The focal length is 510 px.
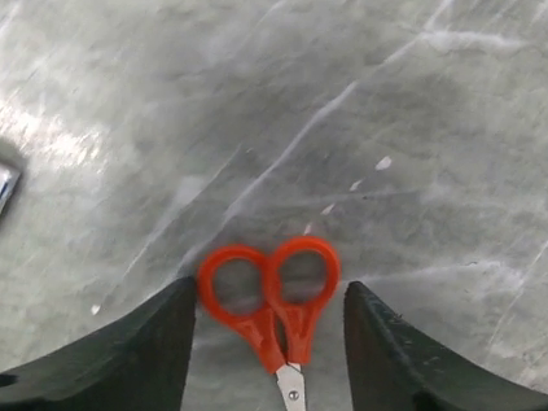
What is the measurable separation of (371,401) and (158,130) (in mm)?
85

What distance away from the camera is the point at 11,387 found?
7.0cm

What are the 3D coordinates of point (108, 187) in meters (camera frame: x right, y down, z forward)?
(-0.045, -0.005, 0.139)

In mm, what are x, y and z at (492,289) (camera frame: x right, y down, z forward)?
(73, 28, 166)

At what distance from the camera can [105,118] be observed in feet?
0.435

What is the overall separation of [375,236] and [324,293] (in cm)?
2.4

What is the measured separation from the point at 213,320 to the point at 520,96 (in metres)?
0.113

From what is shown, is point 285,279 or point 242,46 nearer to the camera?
point 242,46

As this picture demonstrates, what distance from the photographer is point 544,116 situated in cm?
14.7

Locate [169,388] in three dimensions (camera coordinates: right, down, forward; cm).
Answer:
(-2.4, 4.2, 11.6)

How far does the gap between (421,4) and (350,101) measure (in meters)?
0.030

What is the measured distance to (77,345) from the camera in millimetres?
94

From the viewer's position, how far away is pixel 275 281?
153 mm

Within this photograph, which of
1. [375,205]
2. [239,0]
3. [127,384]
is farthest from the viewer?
[375,205]

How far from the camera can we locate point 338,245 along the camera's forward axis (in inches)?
6.04

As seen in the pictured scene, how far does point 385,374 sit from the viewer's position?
0.271ft

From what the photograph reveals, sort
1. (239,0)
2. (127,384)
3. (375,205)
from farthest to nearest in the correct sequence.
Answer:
1. (375,205)
2. (239,0)
3. (127,384)

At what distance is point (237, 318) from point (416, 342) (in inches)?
2.89

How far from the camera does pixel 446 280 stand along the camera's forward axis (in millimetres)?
163

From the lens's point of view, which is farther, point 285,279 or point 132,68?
point 285,279

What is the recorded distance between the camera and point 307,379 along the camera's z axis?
0.556 ft

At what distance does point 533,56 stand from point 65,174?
0.132 meters

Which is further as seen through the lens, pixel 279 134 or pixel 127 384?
pixel 279 134
